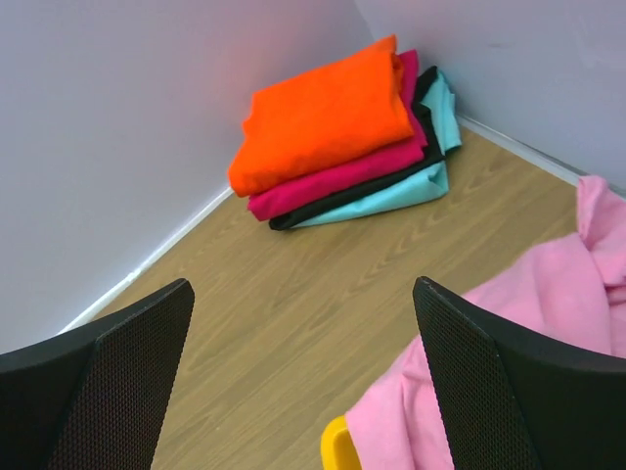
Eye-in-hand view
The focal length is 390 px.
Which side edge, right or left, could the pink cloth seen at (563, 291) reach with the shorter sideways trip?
right
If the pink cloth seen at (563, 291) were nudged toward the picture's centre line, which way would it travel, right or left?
left
